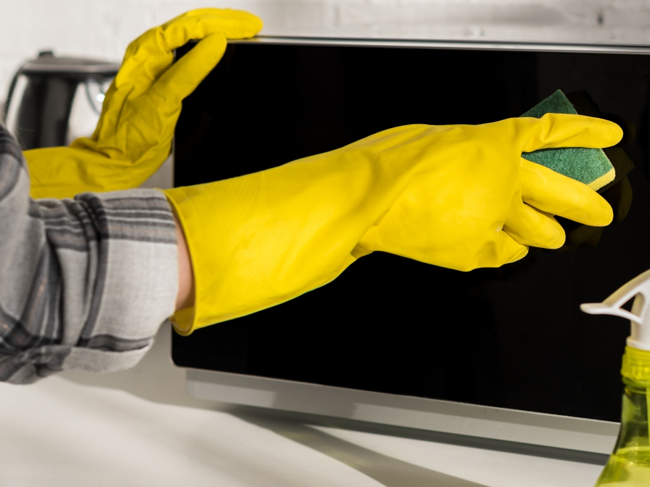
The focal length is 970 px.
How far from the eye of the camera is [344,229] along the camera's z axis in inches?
23.3

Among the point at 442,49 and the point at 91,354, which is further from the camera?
the point at 442,49

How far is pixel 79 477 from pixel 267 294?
297 mm

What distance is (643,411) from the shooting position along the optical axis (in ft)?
1.66

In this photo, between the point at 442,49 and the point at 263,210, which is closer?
the point at 263,210

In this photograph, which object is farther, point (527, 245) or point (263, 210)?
point (527, 245)

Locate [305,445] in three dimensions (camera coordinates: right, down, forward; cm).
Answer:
(-2, 17, 83)

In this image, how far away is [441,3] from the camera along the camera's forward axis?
3.83ft

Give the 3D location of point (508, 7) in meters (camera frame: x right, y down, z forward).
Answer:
(0.21, -0.28, 1.12)

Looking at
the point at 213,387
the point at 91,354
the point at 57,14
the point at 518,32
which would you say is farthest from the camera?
the point at 57,14

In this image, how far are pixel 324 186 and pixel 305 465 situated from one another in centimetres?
29

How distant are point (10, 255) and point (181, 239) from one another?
0.33ft

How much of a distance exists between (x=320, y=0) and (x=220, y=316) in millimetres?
776

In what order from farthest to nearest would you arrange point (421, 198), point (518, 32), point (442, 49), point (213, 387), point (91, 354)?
1. point (518, 32)
2. point (213, 387)
3. point (442, 49)
4. point (421, 198)
5. point (91, 354)

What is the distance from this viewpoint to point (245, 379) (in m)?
0.88

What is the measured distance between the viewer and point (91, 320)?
48 centimetres

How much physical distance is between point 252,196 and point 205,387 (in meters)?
0.39

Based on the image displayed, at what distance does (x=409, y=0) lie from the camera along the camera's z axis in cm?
119

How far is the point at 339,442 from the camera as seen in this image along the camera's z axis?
2.72 ft

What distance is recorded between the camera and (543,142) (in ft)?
2.19

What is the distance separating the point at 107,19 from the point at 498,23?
1.96ft

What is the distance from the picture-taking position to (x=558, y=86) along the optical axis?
2.31 ft

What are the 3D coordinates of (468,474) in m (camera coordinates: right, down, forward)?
(0.11, 0.18, 0.75)
